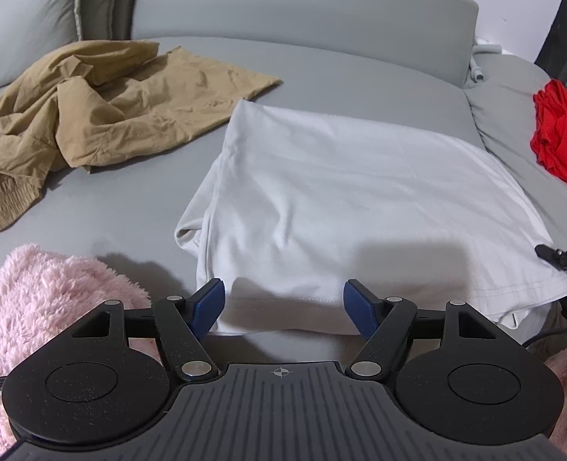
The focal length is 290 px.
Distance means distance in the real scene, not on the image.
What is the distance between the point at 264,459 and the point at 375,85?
56.4 centimetres

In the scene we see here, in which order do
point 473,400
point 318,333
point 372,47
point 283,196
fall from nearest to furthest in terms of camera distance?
point 473,400
point 318,333
point 283,196
point 372,47

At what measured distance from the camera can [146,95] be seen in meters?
0.320

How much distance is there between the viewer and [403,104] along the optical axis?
1.456 feet

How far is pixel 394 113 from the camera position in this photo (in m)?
0.417

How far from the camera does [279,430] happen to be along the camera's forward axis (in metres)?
0.045

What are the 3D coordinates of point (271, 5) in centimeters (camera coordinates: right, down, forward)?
(-2.9, -52.7, 52.9)

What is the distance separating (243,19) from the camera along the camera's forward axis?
55.4cm

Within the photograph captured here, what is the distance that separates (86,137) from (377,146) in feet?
1.049

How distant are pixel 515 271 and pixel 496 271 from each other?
3.2 centimetres

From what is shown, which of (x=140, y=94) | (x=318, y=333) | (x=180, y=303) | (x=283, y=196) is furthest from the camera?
(x=140, y=94)

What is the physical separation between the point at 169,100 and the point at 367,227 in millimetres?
312

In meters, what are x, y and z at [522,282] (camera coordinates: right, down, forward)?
(0.241, 0.056, 0.215)

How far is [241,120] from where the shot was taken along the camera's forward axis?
0.285m

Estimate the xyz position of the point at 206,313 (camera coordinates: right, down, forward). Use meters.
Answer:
(-0.032, 0.035, 0.114)

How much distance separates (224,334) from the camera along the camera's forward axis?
0.179 meters

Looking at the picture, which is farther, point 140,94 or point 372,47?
point 372,47

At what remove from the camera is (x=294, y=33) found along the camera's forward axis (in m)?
0.566

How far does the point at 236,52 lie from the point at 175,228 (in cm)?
44.9

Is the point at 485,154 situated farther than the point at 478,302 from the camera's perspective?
Yes

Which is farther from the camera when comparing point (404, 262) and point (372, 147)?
point (372, 147)

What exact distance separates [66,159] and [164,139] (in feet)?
0.366

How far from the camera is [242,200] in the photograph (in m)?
0.223
